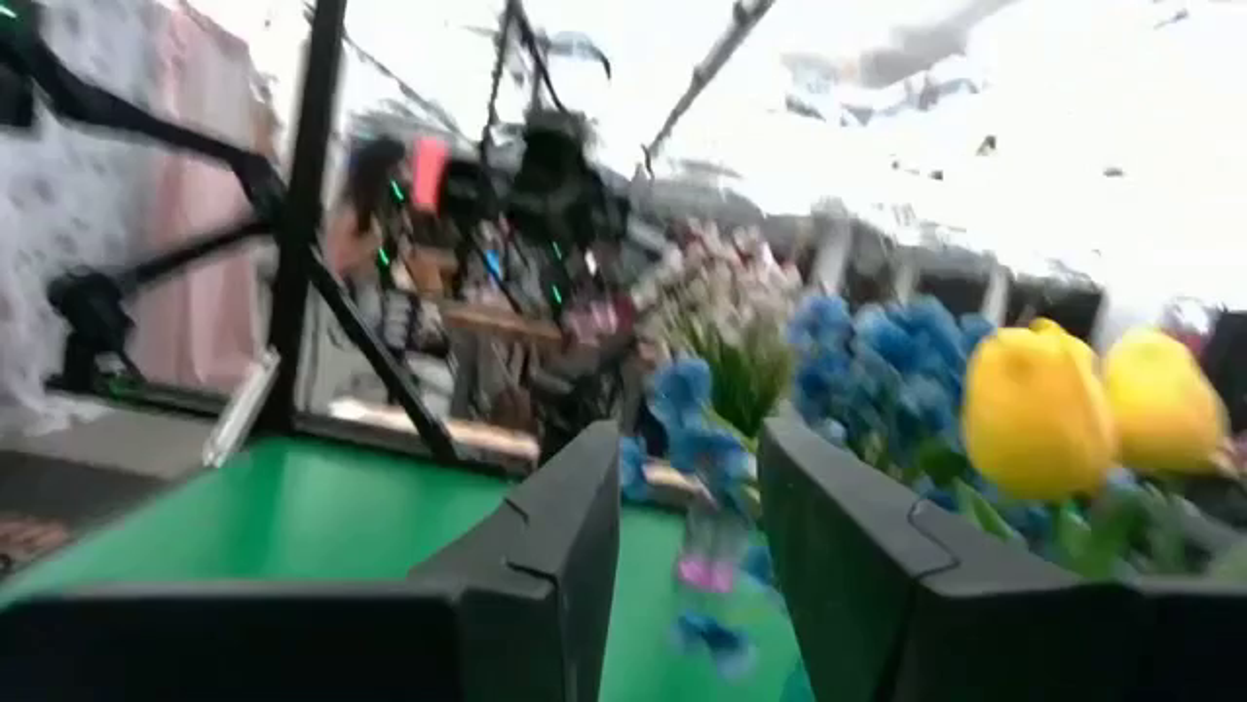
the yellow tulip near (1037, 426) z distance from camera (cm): 16.1
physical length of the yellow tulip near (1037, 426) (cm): 4.7
